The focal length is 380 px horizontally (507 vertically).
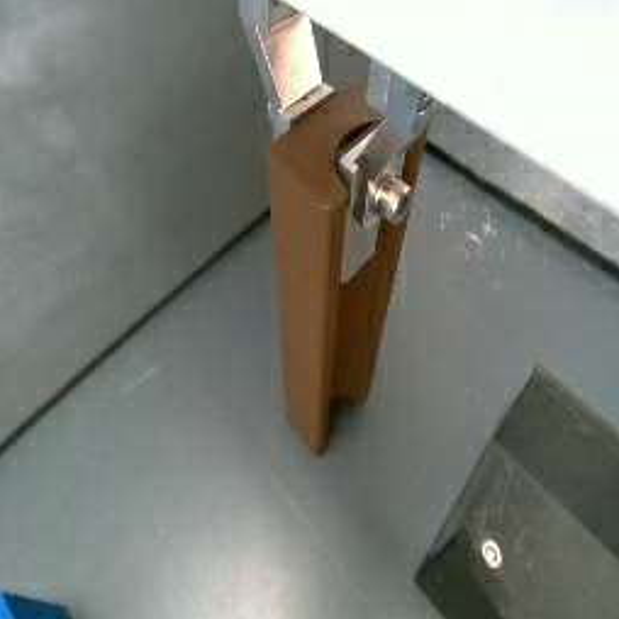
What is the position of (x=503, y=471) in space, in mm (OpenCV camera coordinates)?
(109, 69, 215)

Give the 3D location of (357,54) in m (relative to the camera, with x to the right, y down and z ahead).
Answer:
(0.044, -0.175, 0.349)

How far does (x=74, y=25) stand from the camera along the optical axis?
0.774 ft

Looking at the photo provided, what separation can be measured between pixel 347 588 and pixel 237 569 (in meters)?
0.058

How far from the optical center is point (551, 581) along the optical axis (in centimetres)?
19.1

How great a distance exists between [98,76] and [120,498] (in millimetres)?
200

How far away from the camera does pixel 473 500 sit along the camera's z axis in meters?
0.209

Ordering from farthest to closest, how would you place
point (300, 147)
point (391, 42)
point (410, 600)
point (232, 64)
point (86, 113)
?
point (232, 64) → point (86, 113) → point (410, 600) → point (300, 147) → point (391, 42)

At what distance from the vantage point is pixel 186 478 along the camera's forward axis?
22.3cm

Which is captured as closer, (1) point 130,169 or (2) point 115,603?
(2) point 115,603

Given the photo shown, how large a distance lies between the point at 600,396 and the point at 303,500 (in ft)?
0.636

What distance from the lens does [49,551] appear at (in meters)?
0.206

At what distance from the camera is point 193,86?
0.901 ft

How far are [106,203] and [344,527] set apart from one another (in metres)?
0.215

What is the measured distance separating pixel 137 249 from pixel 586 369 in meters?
0.306

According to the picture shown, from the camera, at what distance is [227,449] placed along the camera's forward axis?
230 millimetres

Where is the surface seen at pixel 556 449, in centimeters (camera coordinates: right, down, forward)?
(13.4, 5.7, 20.6)

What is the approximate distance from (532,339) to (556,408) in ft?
0.210

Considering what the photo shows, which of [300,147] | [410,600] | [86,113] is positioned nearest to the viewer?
[300,147]

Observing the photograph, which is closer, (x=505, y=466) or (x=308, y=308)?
(x=308, y=308)

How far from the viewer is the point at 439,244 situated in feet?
0.986

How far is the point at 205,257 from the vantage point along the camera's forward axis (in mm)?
286

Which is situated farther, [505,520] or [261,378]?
[261,378]
